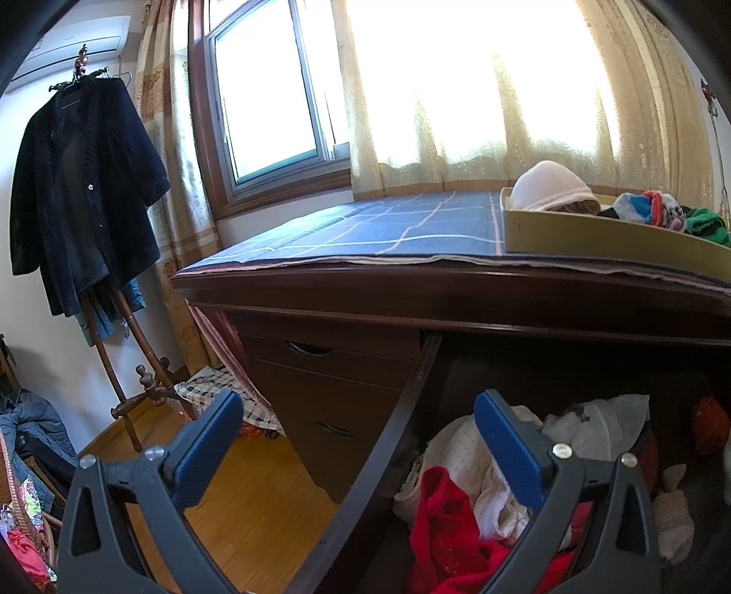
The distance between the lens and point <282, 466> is 32 inches.
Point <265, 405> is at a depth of 21 inches.
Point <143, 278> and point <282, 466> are 44 inches apart.
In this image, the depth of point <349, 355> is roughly 13 inches.
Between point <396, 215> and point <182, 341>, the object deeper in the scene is point <182, 341>.
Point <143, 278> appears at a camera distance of 44 inches.
